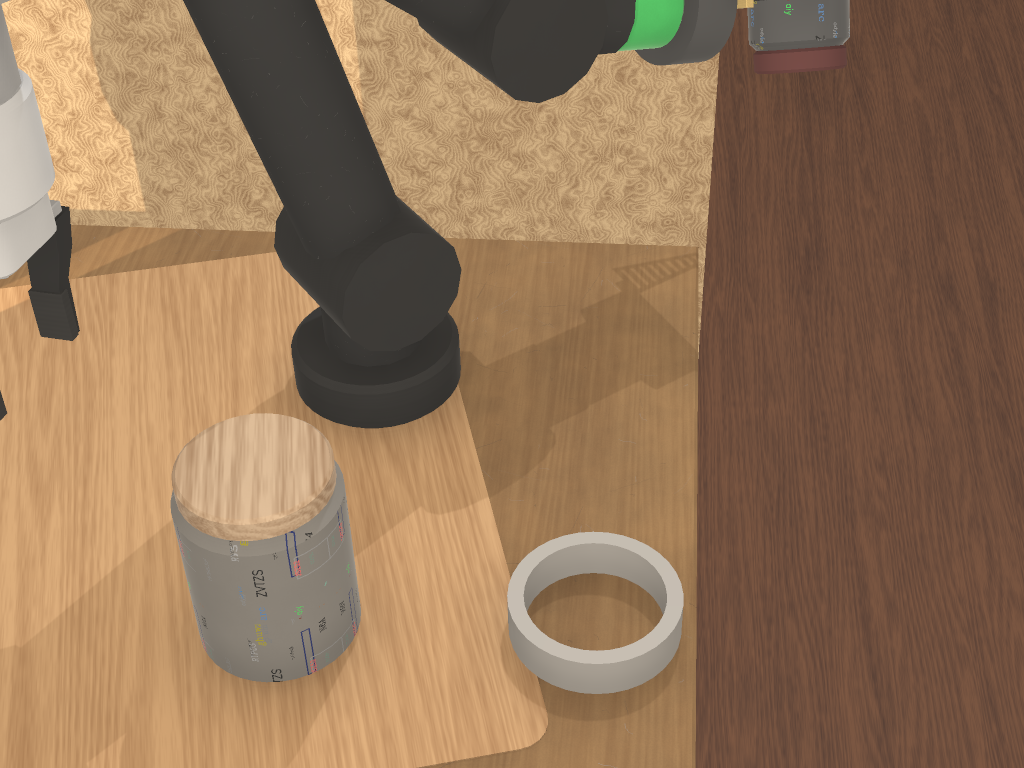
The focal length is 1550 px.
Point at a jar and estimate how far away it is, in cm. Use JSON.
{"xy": [798, 35], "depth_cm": 99.8}
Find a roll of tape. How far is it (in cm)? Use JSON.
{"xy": [591, 663], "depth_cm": 78.6}
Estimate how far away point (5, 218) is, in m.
0.65
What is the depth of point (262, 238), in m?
1.12
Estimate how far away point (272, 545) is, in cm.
74.5
